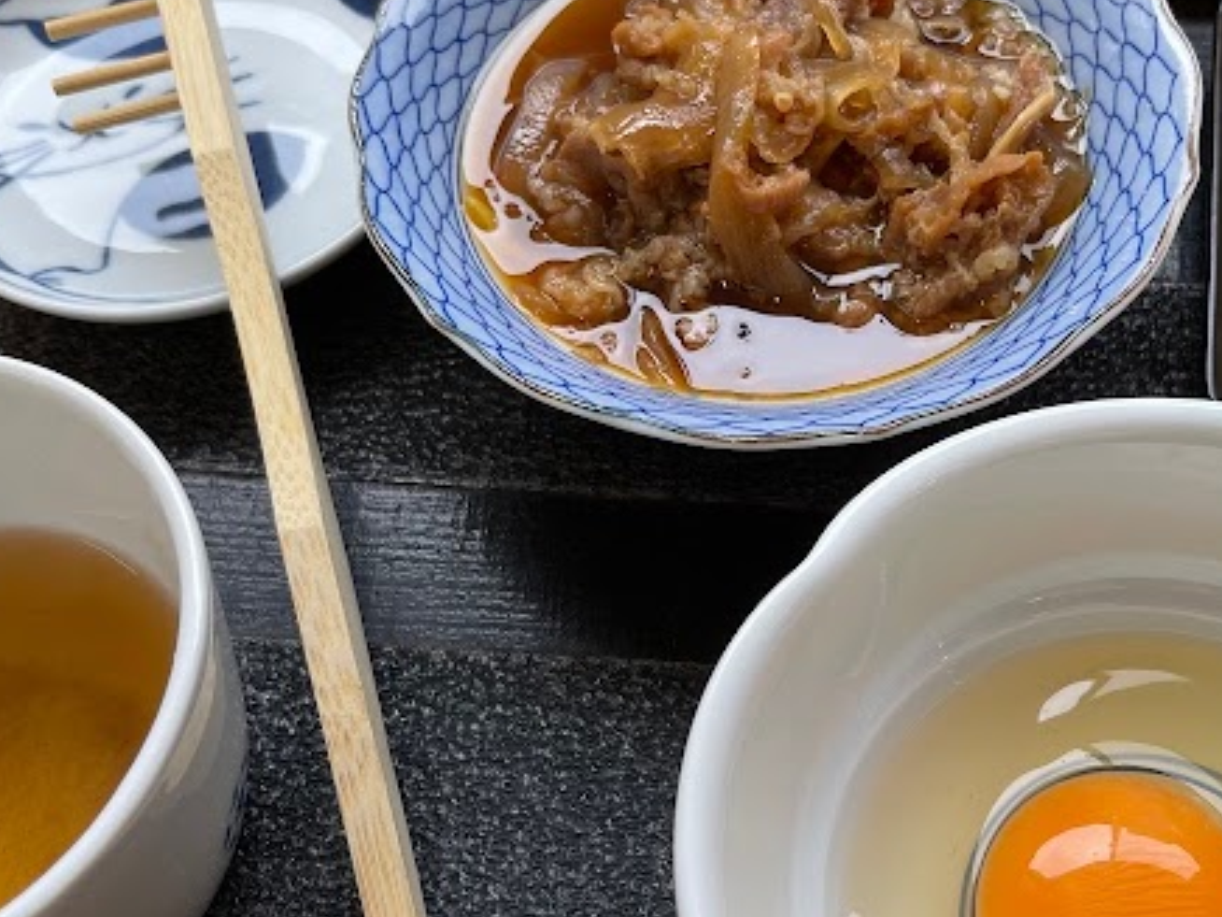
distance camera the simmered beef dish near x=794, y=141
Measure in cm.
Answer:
The simmered beef dish near x=794, y=141 sits about 35.7 centimetres away.
